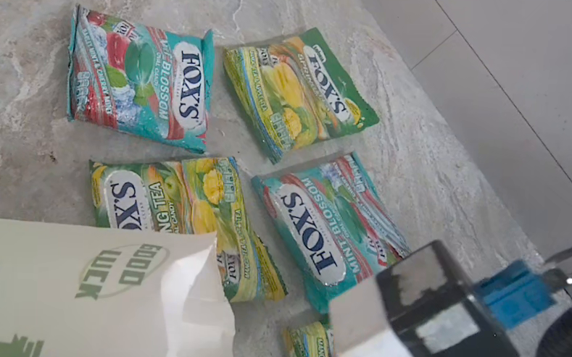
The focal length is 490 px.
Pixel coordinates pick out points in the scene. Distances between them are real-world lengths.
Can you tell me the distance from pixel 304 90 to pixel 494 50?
1.058ft

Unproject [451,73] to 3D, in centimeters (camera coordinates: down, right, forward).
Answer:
(-14.9, 23.6, 80.2)

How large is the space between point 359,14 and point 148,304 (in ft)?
2.188

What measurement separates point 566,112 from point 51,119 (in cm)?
64.4

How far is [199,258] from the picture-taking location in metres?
0.143

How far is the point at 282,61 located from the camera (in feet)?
1.900

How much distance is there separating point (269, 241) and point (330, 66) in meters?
0.239

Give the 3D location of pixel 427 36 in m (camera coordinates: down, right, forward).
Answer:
(-0.206, 0.206, 0.811)

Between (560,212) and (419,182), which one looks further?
(560,212)

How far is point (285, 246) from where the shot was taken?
49.9cm

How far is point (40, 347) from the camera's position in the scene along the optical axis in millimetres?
133

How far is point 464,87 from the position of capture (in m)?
0.796

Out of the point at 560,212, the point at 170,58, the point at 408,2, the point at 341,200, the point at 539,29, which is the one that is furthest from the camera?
the point at 408,2

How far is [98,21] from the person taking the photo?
456 mm

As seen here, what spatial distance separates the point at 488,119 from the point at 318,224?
0.398 metres

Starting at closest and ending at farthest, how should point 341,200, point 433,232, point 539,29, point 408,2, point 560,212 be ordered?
1. point 341,200
2. point 433,232
3. point 539,29
4. point 560,212
5. point 408,2

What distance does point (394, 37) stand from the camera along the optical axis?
2.775ft

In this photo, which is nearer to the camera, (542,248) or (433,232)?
(433,232)

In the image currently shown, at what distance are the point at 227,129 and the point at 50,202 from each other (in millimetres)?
206

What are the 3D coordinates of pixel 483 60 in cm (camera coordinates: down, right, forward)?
(-15.9, 26.8, 76.6)

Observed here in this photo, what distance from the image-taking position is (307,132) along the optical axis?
562mm

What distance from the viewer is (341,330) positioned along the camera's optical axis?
0.173 metres

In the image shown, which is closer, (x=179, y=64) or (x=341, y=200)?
(x=179, y=64)
